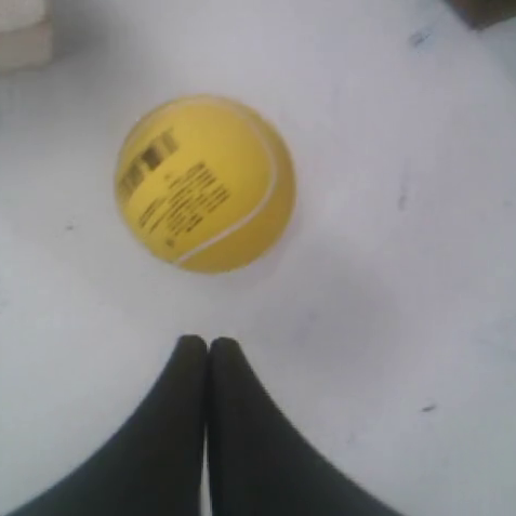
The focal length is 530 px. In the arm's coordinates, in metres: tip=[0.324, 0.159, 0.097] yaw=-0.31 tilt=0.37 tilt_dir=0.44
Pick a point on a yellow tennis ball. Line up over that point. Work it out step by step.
Yellow tennis ball: pixel (206, 182)
Where the gripper would land: (139, 292)
Gap right in the picture ≈ 0.010 m
Gap up in the picture ≈ 0.044 m
Picture right, in the arm's axes = (cos(yaw), sin(yaw)) = (cos(-0.31), sin(-0.31)) = (0.952, -0.305)
Picture up, in the arm's axes = (-sin(yaw), cos(yaw)) = (0.305, 0.952)
Move = gap right × picture right + gap up × picture up = 0.010 × (0.952, -0.305) + 0.044 × (0.305, 0.952) = (0.023, 0.039) m
Target = tip + move = (0.324, 0.159) + (0.023, 0.039) = (0.347, 0.198) m
Distance to move = √(0.023² + 0.039²) = 0.045 m
Lined up to begin with (within 0.02 m)? 0.045 ≥ 0.02, so no
